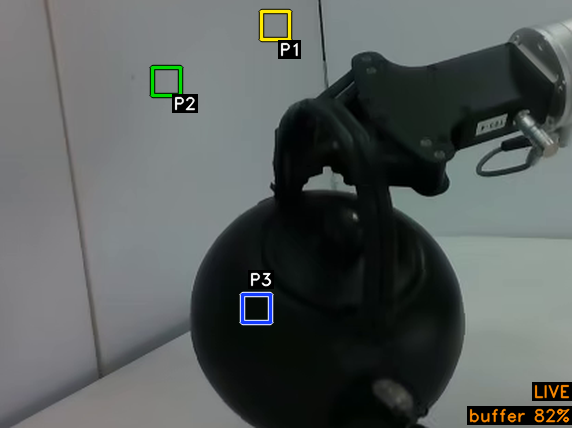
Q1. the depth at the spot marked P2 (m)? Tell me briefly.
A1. Roughly 0.695 m.

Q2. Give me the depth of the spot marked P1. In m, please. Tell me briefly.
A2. The spot marked P1 sits about 0.837 m away.

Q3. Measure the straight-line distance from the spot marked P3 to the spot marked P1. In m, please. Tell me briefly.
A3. My estimate is 0.550 m.

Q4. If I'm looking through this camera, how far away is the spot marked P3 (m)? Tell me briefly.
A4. I'd estimate 0.336 m.

